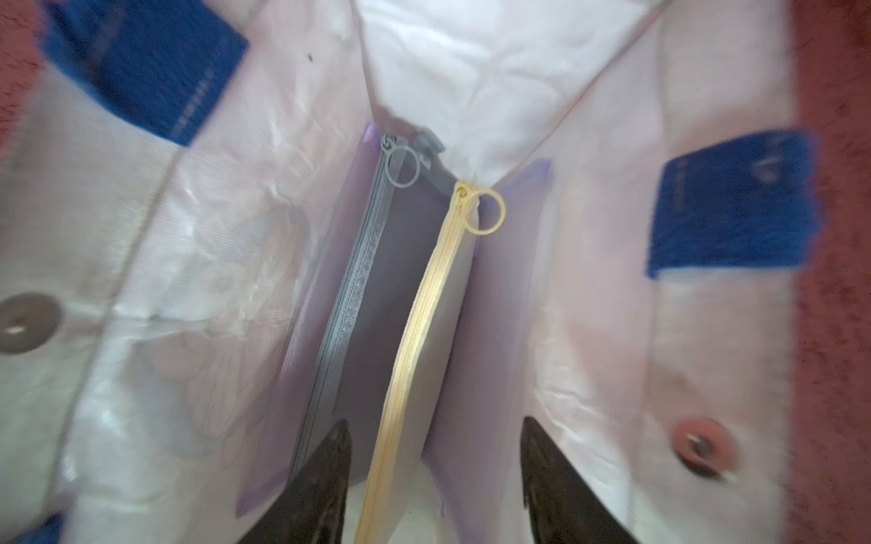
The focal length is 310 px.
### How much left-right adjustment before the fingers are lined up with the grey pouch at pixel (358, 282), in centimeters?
left by 4.7

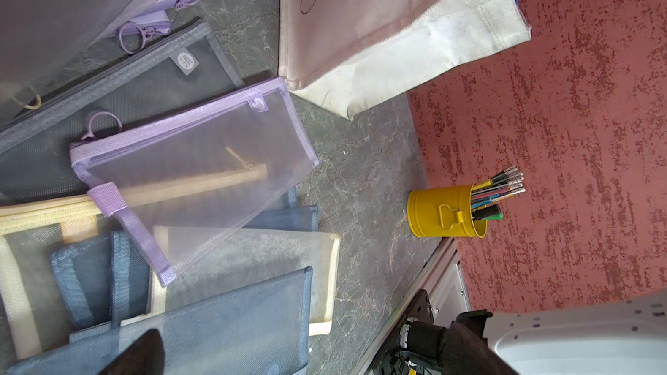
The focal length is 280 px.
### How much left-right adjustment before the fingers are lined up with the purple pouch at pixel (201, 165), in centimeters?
left by 9.9

